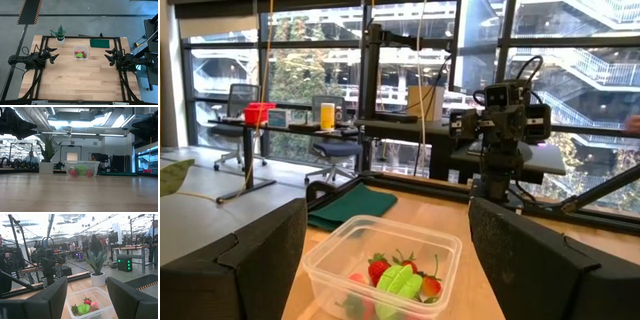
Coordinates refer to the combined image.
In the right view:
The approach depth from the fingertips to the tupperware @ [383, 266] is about 231 millimeters.
